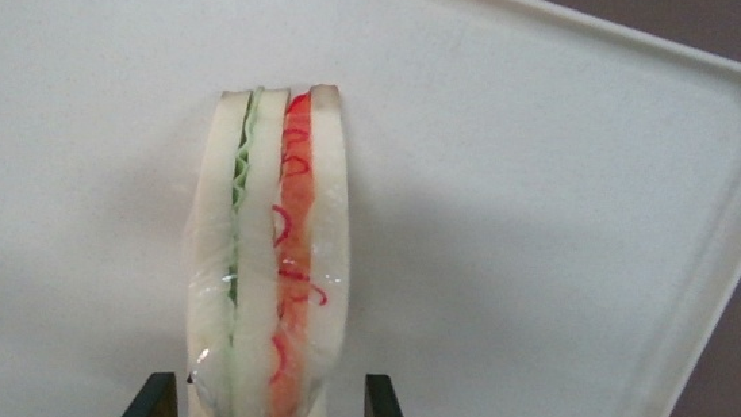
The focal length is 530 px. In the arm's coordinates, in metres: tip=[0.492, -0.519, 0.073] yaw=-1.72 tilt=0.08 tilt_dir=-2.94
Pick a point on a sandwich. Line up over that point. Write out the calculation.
Sandwich: pixel (268, 287)
Where the gripper would land: (273, 395)
Gap right in the picture ~ 0.000 m
Gap up in the picture ~ 0.037 m
Picture right, in the arm's axes = (cos(yaw), sin(yaw)) = (cos(-1.72), sin(-1.72)) = (-0.149, -0.989)
Picture up, in the arm's axes = (-sin(yaw), cos(yaw)) = (0.989, -0.149)
Move = gap right * picture right + gap up * picture up = 0.000 * (-0.149, -0.989) + 0.037 * (0.989, -0.149) = (0.037, -0.006) m
Goal = tip + move = (0.492, -0.519) + (0.037, -0.006) = (0.529, -0.525) m
Distance to move = sqrt(0.037**2 + (-0.006)**2) = 0.037 m
Lined up to begin with (within 0.02 m)? 0.037 >= 0.02, so no
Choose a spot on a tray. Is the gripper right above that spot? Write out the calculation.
Tray: pixel (38, 167)
Where the gripper would land: (273, 395)
Gap right in the picture ~ -0.095 m
Gap up in the picture ~ 0.065 m
Picture right, in the arm's axes = (cos(yaw), sin(yaw)) = (cos(-1.72), sin(-1.72)) = (-0.149, -0.989)
Picture up, in the arm's axes = (-sin(yaw), cos(yaw)) = (0.989, -0.149)
Move = gap right * picture right + gap up * picture up = -0.095 * (-0.149, -0.989) + 0.065 * (0.989, -0.149) = (0.078, 0.084) m
Goal = tip + move = (0.492, -0.519) + (0.078, 0.084) = (0.570, -0.435) m
Distance to move = sqrt(0.078**2 + 0.084**2) = 0.115 m
Lined up (within 0.02 m)? 0.115 >= 0.02, so no
